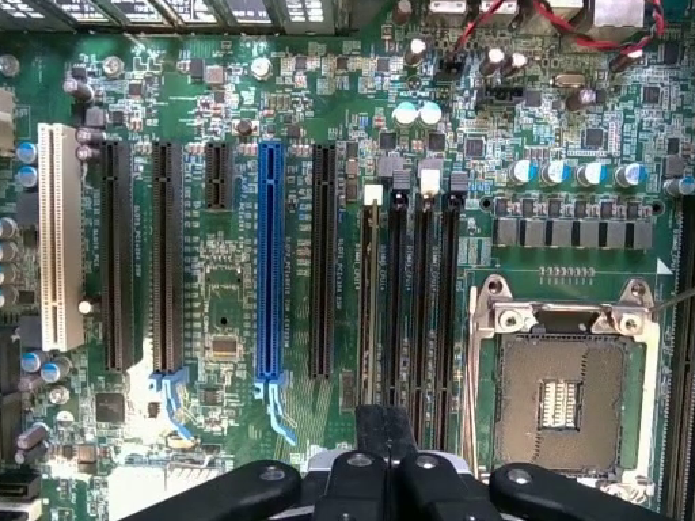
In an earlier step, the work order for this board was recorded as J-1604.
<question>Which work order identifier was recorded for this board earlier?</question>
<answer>The recorded work order identifier was J-1604.</answer>
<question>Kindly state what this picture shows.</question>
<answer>The picture shows a computer motherboard viewed from above, with a black gripper positioned over its lower part.</answer>
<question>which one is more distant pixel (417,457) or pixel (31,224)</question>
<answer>pixel (31,224)</answer>
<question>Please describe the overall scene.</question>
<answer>The view looks down on a green circuit board populated with expansion slots, memory slots, capacitors and a processor socket. One expansion slot is blue and one is cream-coloured, while most of the others are dark. A black gripper reaches in from the lower edge, and red wires are visible near the upper right.</answer>
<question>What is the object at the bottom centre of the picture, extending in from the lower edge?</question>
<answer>It is a black gripper with visible metal screws.</answer>
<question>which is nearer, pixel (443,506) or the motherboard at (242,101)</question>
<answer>pixel (443,506)</answer>
